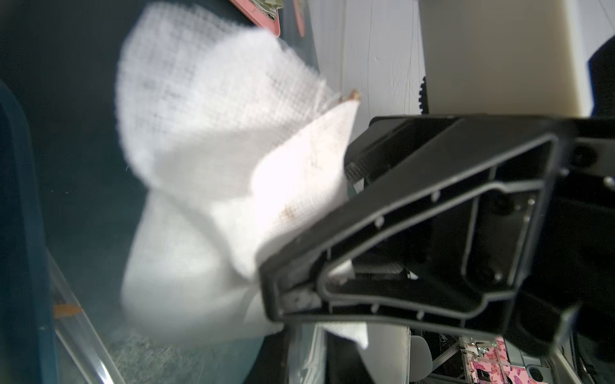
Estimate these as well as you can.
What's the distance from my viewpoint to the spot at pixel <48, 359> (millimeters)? 97
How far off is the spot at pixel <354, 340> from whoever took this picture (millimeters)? 73
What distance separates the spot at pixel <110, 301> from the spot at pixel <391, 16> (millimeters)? 658
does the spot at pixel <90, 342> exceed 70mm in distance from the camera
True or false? true
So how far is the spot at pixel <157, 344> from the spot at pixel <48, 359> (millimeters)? 101
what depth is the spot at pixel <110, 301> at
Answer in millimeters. 164
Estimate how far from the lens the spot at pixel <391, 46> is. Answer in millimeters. 515
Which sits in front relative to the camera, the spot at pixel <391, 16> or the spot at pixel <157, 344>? spot at pixel <157, 344>
